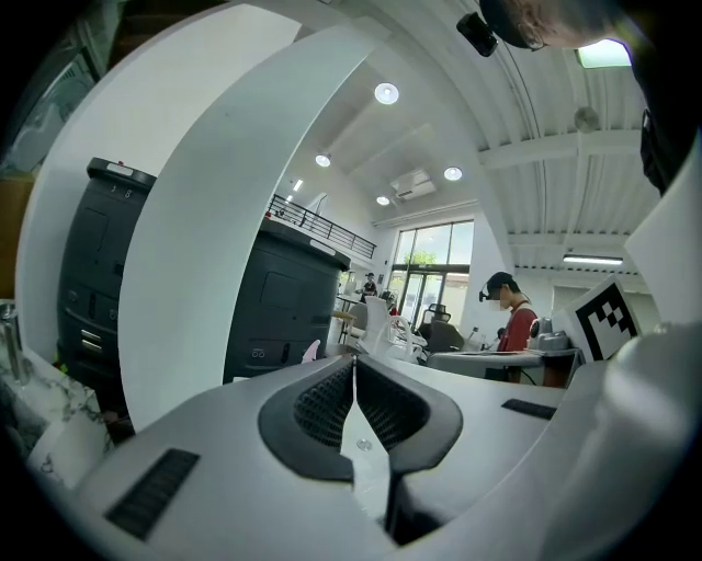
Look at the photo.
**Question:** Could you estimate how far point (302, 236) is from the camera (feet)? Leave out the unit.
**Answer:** 1.9

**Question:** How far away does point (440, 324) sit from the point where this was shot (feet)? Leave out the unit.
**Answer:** 5.9

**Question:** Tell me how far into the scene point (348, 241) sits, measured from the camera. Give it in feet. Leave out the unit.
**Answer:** 22.7

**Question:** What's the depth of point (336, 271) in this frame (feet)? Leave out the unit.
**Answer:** 2.6

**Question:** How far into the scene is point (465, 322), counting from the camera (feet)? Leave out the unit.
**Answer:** 13.5

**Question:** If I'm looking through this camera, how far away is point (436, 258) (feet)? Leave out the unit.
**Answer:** 18.8

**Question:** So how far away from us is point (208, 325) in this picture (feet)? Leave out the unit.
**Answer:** 0.7

